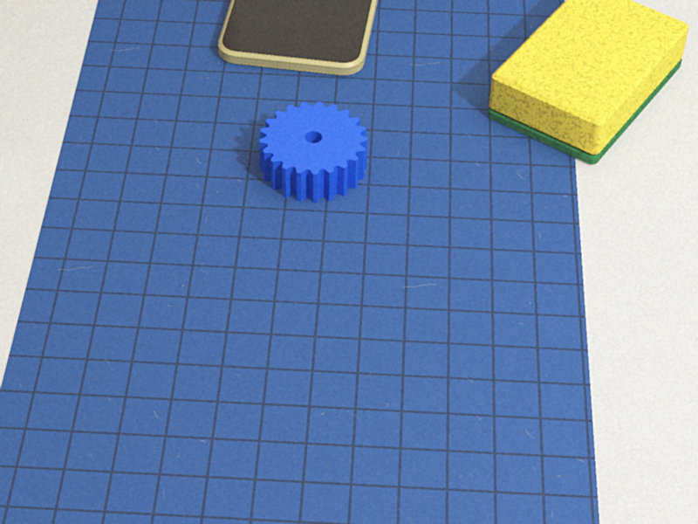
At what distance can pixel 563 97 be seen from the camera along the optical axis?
0.800m

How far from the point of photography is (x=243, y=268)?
756 millimetres

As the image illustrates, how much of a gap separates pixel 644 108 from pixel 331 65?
0.162m

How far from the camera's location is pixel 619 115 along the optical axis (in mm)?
805

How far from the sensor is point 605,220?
0.783 meters

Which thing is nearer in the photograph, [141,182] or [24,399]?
[24,399]

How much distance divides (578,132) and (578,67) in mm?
37

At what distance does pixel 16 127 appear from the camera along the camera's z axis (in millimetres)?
821

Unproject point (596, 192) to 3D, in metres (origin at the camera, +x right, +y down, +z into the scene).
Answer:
(0.120, -0.034, 0.796)

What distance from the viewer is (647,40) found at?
831mm

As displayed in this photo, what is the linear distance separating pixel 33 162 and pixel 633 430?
319mm

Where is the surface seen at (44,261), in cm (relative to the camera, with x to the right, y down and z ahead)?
(-14.1, 0.0, 75.7)

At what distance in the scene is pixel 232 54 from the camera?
851mm

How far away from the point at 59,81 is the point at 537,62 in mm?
245

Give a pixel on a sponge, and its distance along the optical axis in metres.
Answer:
(587,74), 0.812 metres

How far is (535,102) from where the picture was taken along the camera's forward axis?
80.4cm

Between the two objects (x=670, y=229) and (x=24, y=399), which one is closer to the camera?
(x=24, y=399)
